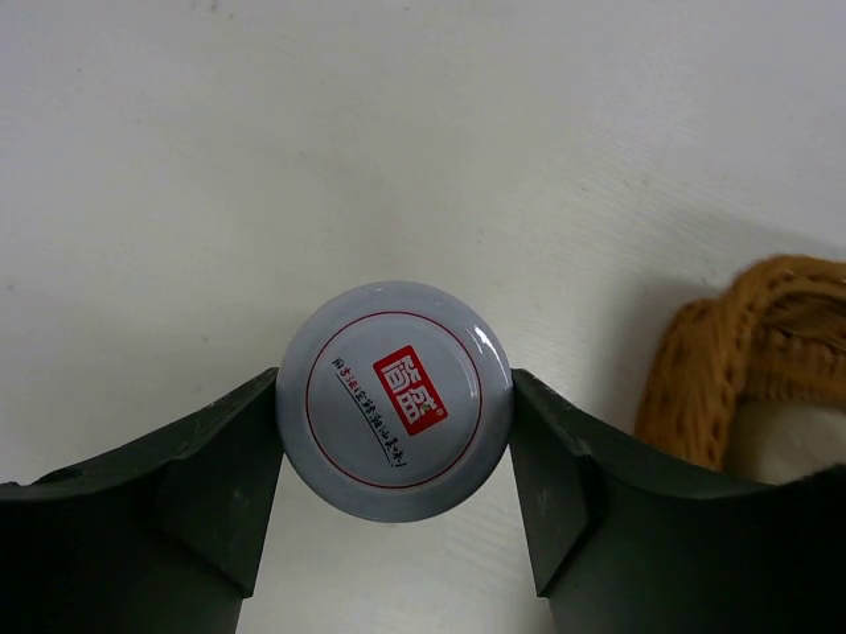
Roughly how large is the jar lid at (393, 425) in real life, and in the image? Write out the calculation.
Real size ≈ 6.0 cm
Endpoints: (393, 281), (393, 521)
Apparent size = 521 − 281 = 240 px
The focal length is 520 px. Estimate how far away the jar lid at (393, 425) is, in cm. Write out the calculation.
Distance = focal length × real size ÷ apparent size = 520 × 6.0 ÷ 240 = 13.0 cm
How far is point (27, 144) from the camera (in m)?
0.258
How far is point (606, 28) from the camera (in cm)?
28.2
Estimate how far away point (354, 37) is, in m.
0.274
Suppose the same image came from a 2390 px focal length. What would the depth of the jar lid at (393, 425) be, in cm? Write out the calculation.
Distance = focal length × real size ÷ apparent size = 2390 × 6.0 ÷ 240 = 59.8 cm
